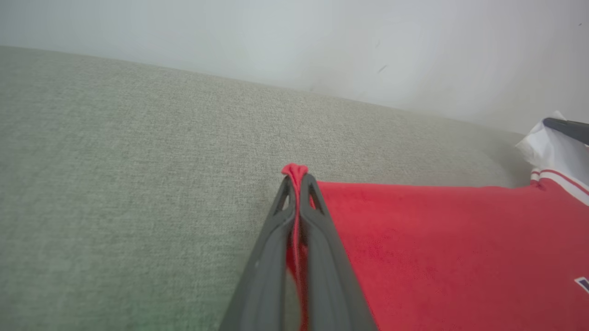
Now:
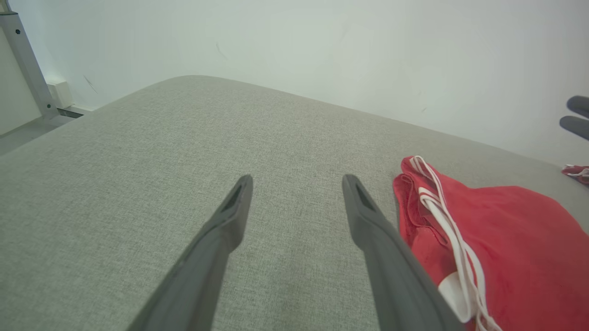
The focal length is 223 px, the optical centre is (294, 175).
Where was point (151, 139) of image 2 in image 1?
out of view
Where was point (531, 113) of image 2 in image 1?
[496, 75]
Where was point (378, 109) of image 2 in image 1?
[317, 76]
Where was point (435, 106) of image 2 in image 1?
[393, 69]
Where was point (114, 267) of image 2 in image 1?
out of view
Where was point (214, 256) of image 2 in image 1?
on the gripper
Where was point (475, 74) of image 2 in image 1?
[449, 21]
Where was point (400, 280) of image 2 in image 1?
on the gripper
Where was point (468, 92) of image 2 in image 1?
[436, 48]
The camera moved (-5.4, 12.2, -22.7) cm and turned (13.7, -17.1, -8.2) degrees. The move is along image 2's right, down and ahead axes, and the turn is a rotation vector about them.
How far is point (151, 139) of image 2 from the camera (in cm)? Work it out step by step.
Match in image 1: out of view, so can't triangulate
Depth ≈ 25.6 cm
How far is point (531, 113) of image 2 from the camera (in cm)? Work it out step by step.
Match in image 1: (496, 75)
Lens distortion: too large to triangulate
Depth ≈ 58.0 cm
